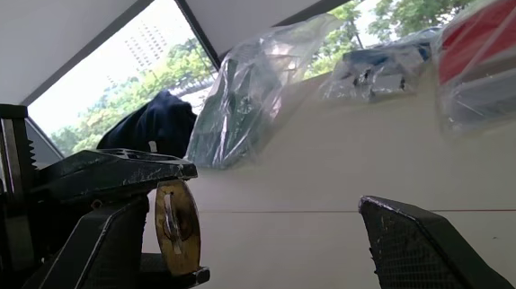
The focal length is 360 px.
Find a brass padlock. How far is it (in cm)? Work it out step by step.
Location: (178, 228)
Endpoints: (157, 231), (198, 225)
Size in pixels = √((198 - 157)² + (231 - 225)²) = 41 px
Physical size ≈ 1.4 cm
Depth = focal length · physical size / size in pixels = 360 · 1.4 / 41 = 12.3 cm
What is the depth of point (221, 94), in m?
0.580
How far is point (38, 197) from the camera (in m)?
0.127
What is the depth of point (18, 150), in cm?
12.3
